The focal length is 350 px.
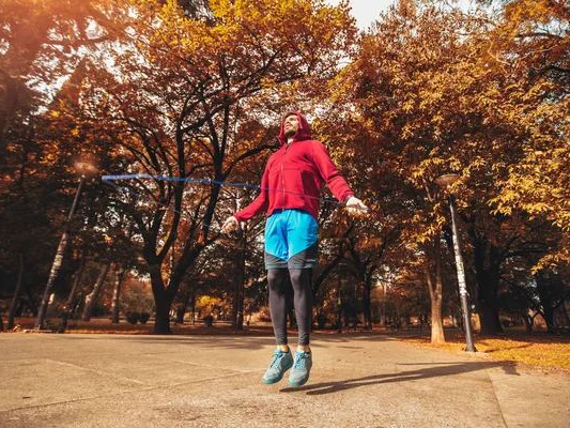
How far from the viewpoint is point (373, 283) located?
40676 mm

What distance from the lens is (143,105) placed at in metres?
14.5

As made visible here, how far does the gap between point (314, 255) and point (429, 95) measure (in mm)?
9060

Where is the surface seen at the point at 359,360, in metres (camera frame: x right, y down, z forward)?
(1.06, 2.07, 4.93)

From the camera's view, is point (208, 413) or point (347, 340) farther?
point (347, 340)

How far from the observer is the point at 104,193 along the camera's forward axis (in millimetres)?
15531

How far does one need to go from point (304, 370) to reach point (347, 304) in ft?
125

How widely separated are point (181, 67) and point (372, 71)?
716 centimetres

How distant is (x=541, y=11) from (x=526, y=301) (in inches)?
1322

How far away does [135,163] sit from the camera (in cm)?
1744

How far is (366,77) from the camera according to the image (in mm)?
11764

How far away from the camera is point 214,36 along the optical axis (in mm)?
12309

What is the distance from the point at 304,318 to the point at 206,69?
40.8 ft

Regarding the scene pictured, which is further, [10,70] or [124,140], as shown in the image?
[124,140]

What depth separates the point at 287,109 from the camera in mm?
14313

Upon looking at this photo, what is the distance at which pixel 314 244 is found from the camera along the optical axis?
3.05 meters

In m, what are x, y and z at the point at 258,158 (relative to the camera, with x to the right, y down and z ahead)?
(-1.62, -3.34, 21.05)

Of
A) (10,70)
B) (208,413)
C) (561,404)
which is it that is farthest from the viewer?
(10,70)

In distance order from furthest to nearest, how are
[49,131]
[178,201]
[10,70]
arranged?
[178,201] > [49,131] > [10,70]

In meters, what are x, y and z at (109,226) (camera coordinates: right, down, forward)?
(-7.93, 0.56, 15.63)

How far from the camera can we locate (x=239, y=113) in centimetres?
1611

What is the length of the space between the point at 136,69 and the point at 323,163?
12.9 m

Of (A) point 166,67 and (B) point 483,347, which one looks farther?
(A) point 166,67
